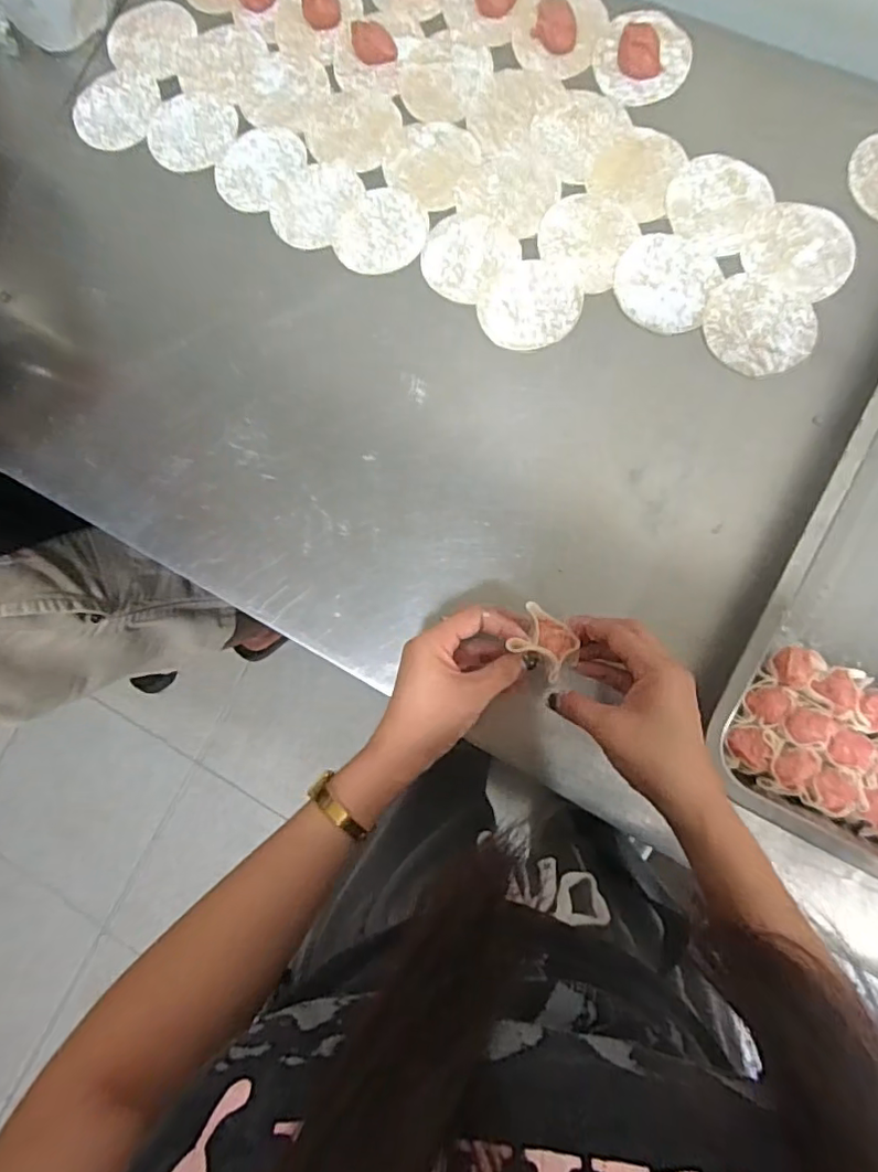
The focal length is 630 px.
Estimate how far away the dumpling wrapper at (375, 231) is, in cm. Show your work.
Edges: (334, 231), (429, 231)
Physical size: about 8.1 cm
Size in the image = 429 - 334 = 95 px
Distance from the camera = focal length * physical size / size in the image = 630 * 8.1 / 95 = 53.7 cm
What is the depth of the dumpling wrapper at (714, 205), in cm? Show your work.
Edges: (745, 162), (690, 241)
Physical size: about 7.6 cm
Size in the image = sqrt((745 - 690)^2 + (241 - 162)^2) = 96 px
Distance from the camera = focal length * physical size / size in the image = 630 * 7.6 / 96 = 49.9 cm
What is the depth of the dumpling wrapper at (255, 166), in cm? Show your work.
Edges: (290, 131), (227, 203)
Physical size: about 8.5 cm
Size in the image = sqrt((290 - 227)^2 + (203 - 131)^2) = 96 px
Distance from the camera = focal length * physical size / size in the image = 630 * 8.5 / 96 = 55.8 cm
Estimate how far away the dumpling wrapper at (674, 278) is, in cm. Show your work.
Edges: (618, 262), (706, 305)
Physical size: about 7.7 cm
Size in the image = sqrt((706 - 618)^2 + (305 - 262)^2) = 98 px
Distance from the camera = focal length * physical size / size in the image = 630 * 7.7 / 98 = 49.5 cm
